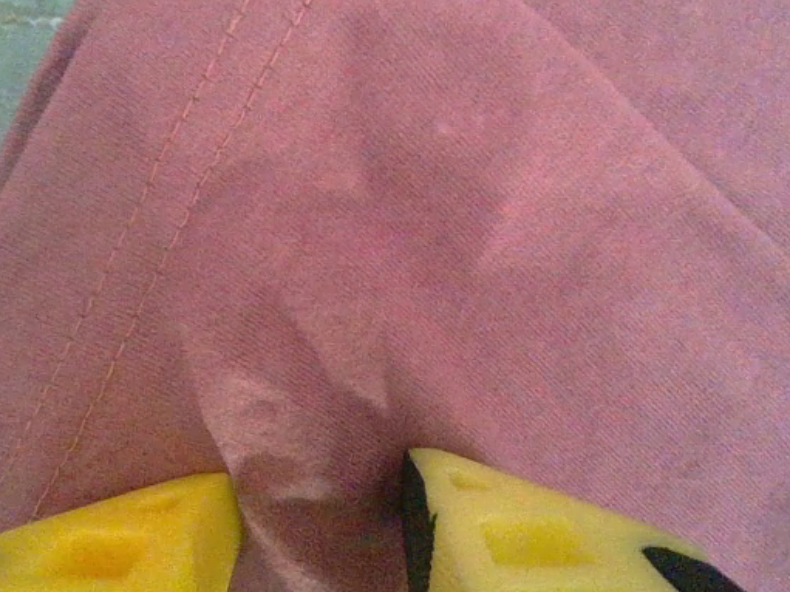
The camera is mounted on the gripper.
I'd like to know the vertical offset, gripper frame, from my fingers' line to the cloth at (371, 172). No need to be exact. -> 5 centimeters up relative to the gripper axis.
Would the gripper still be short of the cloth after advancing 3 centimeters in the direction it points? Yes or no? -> No.
